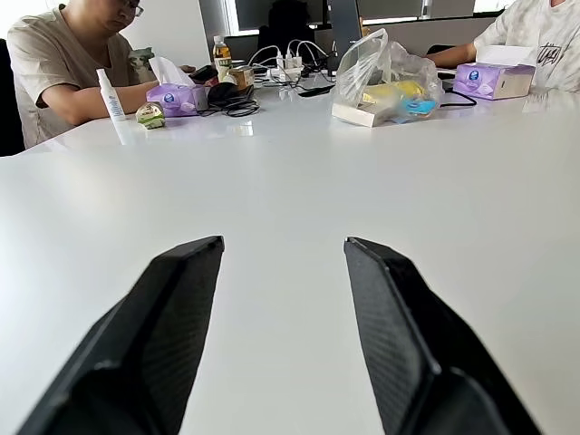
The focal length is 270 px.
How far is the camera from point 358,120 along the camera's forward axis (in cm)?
50.9

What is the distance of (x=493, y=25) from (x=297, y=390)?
1302 mm

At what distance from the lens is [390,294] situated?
64 mm

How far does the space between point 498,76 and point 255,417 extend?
0.750 metres

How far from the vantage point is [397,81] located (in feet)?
1.672

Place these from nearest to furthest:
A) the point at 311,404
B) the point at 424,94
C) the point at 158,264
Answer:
the point at 158,264 → the point at 311,404 → the point at 424,94

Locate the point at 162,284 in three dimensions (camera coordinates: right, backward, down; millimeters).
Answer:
(-31, -65, 12)

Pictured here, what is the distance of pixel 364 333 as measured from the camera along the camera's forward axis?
0.083 m

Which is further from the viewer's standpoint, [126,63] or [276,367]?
[126,63]

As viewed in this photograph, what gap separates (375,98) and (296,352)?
0.462m

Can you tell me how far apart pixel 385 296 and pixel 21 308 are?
0.904 ft

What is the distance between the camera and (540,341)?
6.12 inches

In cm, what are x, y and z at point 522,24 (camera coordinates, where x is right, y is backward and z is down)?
(71.2, -82.9, -64.3)

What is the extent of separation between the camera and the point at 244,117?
2.391ft

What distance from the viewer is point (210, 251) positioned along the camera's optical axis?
3.60 inches

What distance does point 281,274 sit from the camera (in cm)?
21.6

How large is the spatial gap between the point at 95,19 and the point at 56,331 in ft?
3.356

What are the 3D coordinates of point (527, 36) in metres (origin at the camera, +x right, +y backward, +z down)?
(0.716, -0.816, -0.596)

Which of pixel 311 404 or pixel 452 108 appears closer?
pixel 311 404

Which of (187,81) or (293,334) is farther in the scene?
(187,81)

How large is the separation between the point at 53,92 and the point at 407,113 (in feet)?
3.048

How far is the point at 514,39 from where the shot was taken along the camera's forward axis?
86.2 centimetres

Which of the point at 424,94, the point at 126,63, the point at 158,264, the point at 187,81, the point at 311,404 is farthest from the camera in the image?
the point at 126,63
